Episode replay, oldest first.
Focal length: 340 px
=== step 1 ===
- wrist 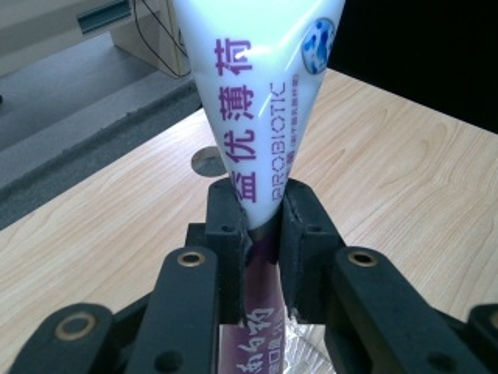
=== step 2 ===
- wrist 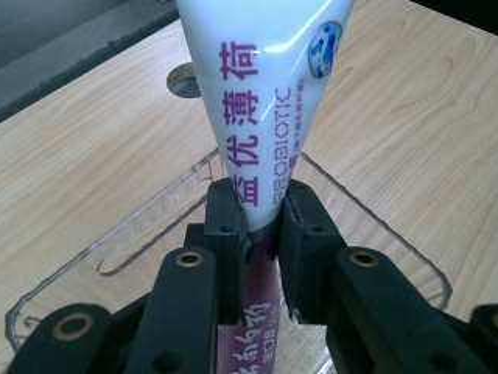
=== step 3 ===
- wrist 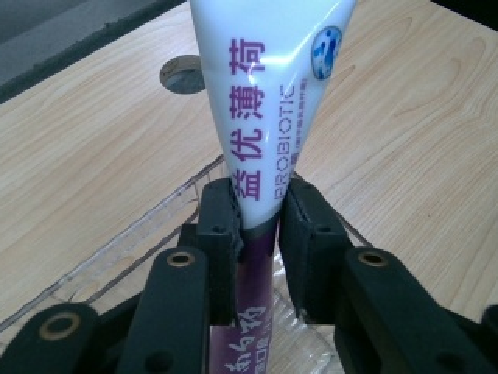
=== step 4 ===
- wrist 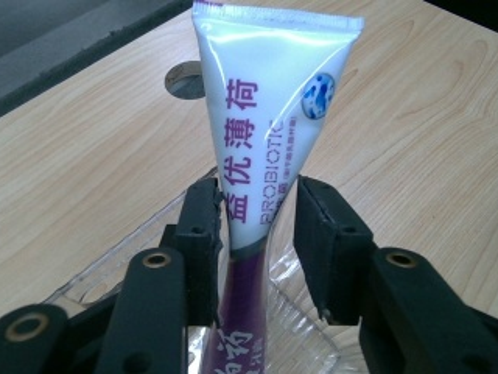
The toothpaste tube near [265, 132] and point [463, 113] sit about two hundred seventy-four millimetres from each other.
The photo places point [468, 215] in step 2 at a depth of two hundred forty-four millimetres.
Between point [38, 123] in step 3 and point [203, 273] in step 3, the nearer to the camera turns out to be point [203, 273] in step 3.
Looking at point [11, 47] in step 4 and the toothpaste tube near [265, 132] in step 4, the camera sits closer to the toothpaste tube near [265, 132] in step 4.
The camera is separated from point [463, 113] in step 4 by two hundred eighty-eight millimetres.
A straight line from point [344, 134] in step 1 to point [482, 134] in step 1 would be one hundred fifty-five millimetres long.
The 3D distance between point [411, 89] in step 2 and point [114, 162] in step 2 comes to two hundred sixty-four millimetres.
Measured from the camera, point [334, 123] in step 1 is four hundred twenty-one millimetres away.
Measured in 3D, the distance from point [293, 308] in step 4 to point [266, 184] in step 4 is one hundred forty-two millimetres.
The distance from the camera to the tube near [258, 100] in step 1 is seventy-five millimetres.
